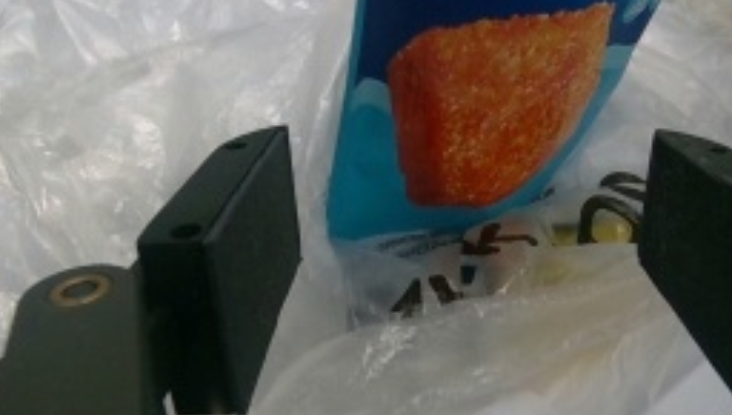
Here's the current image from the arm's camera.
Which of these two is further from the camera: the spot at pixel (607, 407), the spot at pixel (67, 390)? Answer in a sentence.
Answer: When the spot at pixel (607, 407) and the spot at pixel (67, 390) are compared by camera distance, the farther is the spot at pixel (607, 407).
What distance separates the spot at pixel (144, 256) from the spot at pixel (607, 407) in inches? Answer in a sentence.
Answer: The actual distance between the spot at pixel (144, 256) and the spot at pixel (607, 407) is close to 7.1 inches.
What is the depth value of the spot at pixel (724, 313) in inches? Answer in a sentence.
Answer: The picture puts the spot at pixel (724, 313) at a depth of 3.3 inches.
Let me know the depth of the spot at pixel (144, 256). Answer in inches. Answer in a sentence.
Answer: The spot at pixel (144, 256) has a depth from the camera of 3.1 inches.
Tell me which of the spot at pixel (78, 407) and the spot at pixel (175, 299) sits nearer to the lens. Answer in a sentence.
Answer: Of the two, the spot at pixel (78, 407) and the spot at pixel (175, 299), the one nearest the camera is the spot at pixel (78, 407).
